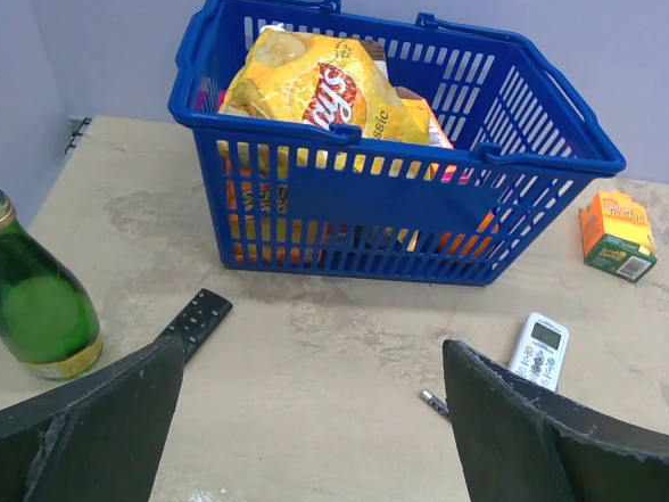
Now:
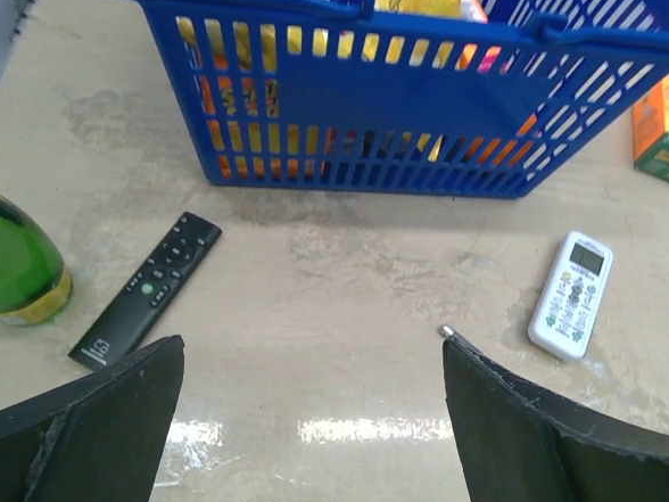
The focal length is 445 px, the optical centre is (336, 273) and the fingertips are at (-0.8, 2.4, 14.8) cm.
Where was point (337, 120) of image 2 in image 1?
[333, 216]
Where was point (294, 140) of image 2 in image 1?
[297, 232]
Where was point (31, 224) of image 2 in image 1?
[81, 290]
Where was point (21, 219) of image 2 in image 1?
[76, 284]
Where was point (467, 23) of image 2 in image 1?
[431, 147]
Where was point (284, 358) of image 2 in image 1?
[283, 416]
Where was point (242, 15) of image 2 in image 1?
[265, 139]
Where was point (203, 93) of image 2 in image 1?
[227, 194]
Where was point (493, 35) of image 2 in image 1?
[450, 157]
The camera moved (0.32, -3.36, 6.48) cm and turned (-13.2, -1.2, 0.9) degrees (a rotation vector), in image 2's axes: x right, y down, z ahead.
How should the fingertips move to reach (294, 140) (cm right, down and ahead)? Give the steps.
Match in image 1: (297, 232)
Lens distortion: small
Without the rotation = (297, 232) rotated by (13.2, 1.2, -0.9) degrees = (303, 125)
Shift in y = 125 − 140 = -15 px
Pixels from centre = 125 − 273 = -148 px
Depth = (focal length × move down − pixels from centre × move ahead) / shift = (445 × (-3.36) − (-148) × 6.48) / (-15) = (-1495.2 − (-959.04)) / (-15) = -536.16 / (-15) = 35.7 cm
Right of the camera = (x − centre x) × depth / focal length = (294 − 336) × 35.7 / 445 = -3.4 cm
Down from the camera = (y − centre y) × depth / focal length = (140 − 273) × 35.7 / 445 = -10.7 cm
From the fingertips = (right, down, depth) − fingertips = (-3.4, -10.7, 35.7) − (-0.8, 2.4, 14.8) = (-2.6, -13.1, 20.9) cm
Between the fingers? no
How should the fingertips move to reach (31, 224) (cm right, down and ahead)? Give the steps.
Match in image 1: (81, 290)
Lens distortion: small
Without the rotation = (81, 290) rotated by (13.2, 1.2, -0.9) degrees = (89, 191)
Shift in x = 89 − 31 = 58 px
Pixels from centre = 89 − 336 = -247 px
Depth = (focal length × move right − pixels from centre × move ahead) / shift = (445 × 0.32 − (-247) × 6.48) / 58 = (142.4 − (-1600.56)) / 58 = 1742.96 / 58 = 30.1 cm
Right of the camera ≈ -21.0 cm
Down from the camera ≈ -3.3 cm
From the fingertips = (right, down, depth) − fingertips = (-21.0, -3.3, 30.1) − (-0.8, 2.4, 14.8) = (-20.2, -5.7, 15.3) cm
Between the fingers? no
